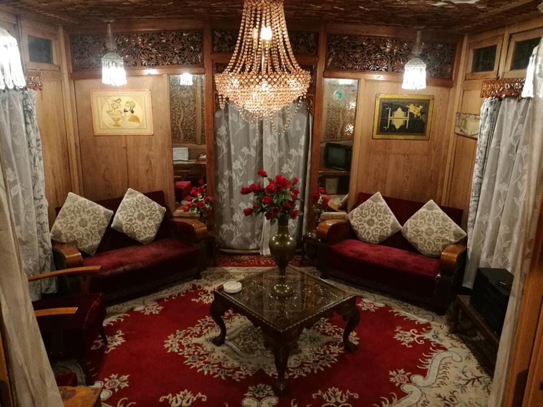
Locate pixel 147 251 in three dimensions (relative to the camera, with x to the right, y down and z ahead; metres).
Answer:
(-1.21, 0.47, 3.79)

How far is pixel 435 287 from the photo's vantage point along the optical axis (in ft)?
11.3

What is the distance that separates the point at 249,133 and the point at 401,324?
2542 mm

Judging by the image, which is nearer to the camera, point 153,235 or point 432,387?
point 432,387

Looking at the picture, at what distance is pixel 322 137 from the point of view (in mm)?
4805

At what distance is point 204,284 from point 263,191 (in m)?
1.54

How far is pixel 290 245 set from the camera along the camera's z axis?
2.90 metres

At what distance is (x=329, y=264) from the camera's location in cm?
404

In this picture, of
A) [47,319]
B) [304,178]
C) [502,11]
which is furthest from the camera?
[304,178]

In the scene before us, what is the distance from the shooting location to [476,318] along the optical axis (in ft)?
9.35

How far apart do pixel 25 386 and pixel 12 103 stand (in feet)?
8.91

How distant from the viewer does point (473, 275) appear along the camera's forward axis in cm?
358

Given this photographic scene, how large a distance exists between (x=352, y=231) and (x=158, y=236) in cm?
212

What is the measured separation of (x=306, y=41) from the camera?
13.4ft

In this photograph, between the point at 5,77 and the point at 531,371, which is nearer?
the point at 531,371

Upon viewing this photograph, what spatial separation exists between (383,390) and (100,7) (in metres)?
3.71

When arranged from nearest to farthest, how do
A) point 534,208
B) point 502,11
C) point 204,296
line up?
point 534,208 → point 502,11 → point 204,296

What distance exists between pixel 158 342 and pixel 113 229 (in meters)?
1.41

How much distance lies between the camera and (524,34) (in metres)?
3.22

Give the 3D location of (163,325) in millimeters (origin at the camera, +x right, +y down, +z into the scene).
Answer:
(-908, 1023, 3262)

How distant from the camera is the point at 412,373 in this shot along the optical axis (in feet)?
8.93

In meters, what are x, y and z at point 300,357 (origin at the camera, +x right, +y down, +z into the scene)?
(0.22, 1.14, 2.87)

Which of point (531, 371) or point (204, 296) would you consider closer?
point (531, 371)
